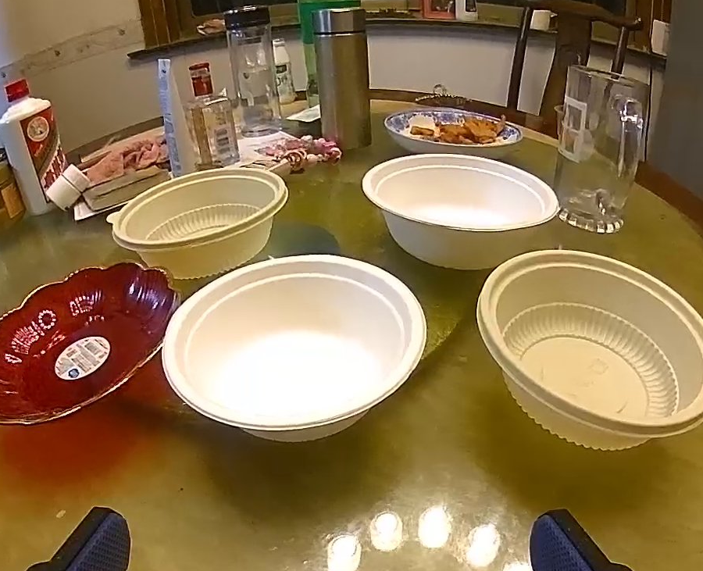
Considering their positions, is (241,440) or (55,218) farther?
(55,218)

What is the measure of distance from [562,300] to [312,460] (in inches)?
7.41

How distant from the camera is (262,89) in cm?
66.4

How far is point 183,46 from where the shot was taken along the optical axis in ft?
4.967

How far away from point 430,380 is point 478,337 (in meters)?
0.057

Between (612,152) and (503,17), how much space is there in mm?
1447

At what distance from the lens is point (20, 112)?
0.469 m

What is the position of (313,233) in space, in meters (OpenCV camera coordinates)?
(-0.033, -0.046, 0.427)

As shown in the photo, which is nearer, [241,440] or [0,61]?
[241,440]

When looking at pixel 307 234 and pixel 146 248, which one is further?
pixel 307 234

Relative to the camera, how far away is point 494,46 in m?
1.497

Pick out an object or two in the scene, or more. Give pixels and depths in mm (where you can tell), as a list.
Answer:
- glass pitcher (599,147)
- steel flask (344,73): 561 mm

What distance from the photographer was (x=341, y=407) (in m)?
0.193

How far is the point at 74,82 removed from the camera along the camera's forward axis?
154.5cm

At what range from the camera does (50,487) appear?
241 mm

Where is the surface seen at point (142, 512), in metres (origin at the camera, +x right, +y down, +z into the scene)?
(-0.118, 0.124, 0.231)

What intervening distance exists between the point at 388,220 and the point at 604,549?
0.848 feet

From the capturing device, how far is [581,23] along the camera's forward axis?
1116mm
